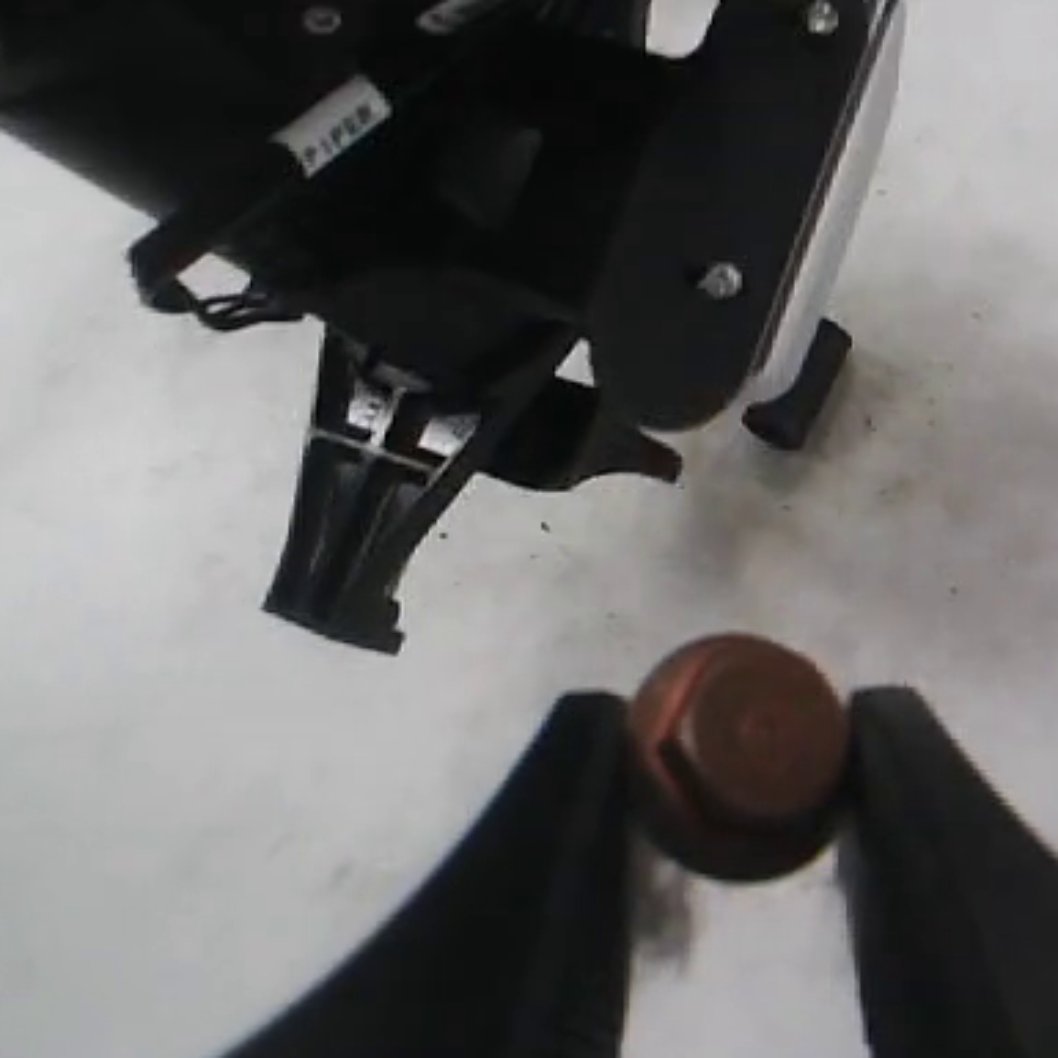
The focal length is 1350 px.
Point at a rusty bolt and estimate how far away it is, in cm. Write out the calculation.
Position in the image: (737, 721)
Opposite edges: (739, 636), (739, 880)
Size in pixels = 880 − 636 = 244 px
True size ≈ 1.9 cm
Depth = focal length × true size ÷ size in pixels = 1350 × 1.9 ÷ 244 = 10.5 cm
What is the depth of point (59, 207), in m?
0.459
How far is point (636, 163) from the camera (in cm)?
19.7
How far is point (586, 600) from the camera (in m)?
0.357
